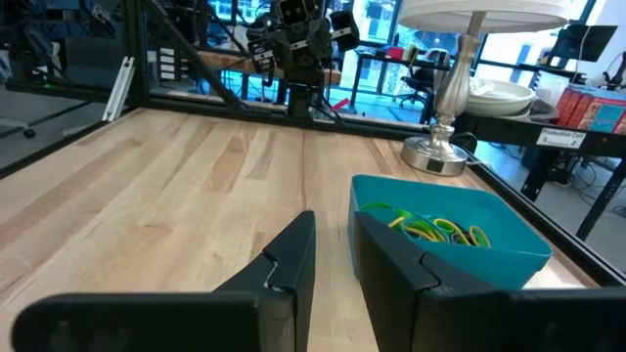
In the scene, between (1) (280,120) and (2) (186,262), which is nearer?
(2) (186,262)

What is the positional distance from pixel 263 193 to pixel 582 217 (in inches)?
108.44

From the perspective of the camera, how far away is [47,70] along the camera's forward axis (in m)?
0.711

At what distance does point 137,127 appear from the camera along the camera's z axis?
60.5cm

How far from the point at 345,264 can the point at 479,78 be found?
4.069ft

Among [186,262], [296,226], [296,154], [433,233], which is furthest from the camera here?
[296,154]

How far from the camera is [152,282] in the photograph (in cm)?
28.3

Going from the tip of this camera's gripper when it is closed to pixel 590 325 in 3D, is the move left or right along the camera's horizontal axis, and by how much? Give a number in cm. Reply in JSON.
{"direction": "right", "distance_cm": 2.1}

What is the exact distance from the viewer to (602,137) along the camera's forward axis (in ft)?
4.235

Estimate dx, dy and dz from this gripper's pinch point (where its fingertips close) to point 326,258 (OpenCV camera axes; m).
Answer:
(0.005, 0.072, 0.235)

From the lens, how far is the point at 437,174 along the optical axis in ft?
1.985

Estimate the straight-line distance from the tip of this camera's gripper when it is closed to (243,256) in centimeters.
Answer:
24.4

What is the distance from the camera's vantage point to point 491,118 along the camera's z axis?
3.979ft

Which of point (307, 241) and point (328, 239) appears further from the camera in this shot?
point (328, 239)

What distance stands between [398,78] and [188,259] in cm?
491.2

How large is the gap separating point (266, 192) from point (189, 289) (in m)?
0.196

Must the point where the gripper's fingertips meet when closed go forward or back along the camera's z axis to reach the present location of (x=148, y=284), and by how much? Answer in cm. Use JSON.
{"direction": "forward", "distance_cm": 17.1}

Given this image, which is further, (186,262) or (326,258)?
(326,258)

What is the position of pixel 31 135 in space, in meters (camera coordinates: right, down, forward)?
(-2.122, -0.296, 2.392)

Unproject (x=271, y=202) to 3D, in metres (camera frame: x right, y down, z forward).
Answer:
(-0.054, 0.038, 0.433)

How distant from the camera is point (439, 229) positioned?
0.345 meters

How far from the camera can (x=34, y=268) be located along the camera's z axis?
0.277m

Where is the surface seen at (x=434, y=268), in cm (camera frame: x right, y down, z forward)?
(2.7, 2.0, 6.8)

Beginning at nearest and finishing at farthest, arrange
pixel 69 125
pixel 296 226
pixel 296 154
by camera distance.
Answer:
pixel 296 226
pixel 296 154
pixel 69 125

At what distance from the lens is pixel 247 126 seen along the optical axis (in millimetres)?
707

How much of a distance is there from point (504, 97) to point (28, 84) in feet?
4.775

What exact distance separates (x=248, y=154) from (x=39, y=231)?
314 mm
